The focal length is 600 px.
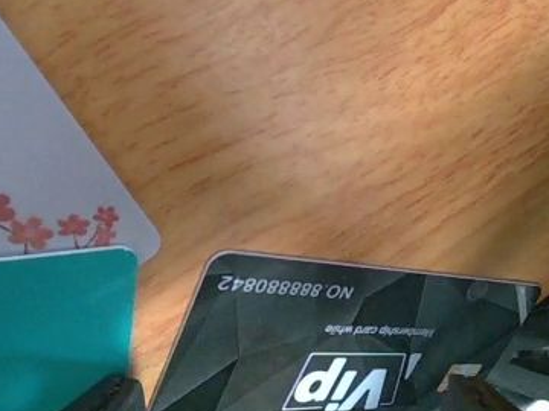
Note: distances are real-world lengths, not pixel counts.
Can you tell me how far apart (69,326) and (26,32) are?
42 mm

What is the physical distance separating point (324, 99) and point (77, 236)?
39 millimetres

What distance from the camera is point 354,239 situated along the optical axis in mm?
102

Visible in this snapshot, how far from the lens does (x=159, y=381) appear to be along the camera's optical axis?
0.10m

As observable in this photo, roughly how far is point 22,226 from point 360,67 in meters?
0.05

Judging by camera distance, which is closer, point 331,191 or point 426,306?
point 331,191

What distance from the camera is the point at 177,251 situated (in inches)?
3.46

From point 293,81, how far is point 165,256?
31mm

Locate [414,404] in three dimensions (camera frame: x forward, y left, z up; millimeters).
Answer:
(138, -32, -46)

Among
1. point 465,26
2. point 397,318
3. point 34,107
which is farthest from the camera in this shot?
point 397,318

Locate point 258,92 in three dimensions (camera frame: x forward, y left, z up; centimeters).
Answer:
(8.0, 0.2, 1.5)

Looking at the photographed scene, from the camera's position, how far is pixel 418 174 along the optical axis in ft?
0.33

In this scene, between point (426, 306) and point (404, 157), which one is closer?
point (404, 157)

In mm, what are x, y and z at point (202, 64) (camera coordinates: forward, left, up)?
(75, 9, 18)

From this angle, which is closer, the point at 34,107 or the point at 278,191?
the point at 34,107

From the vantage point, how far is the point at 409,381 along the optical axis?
0.13 metres

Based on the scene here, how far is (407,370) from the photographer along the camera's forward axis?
130mm

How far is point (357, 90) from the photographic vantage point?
0.09 meters

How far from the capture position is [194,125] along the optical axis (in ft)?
0.26

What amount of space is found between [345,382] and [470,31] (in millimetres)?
73

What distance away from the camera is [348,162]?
9.3 cm

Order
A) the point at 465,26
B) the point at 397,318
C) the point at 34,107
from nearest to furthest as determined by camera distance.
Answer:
the point at 34,107 < the point at 465,26 < the point at 397,318

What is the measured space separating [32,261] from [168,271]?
19 mm
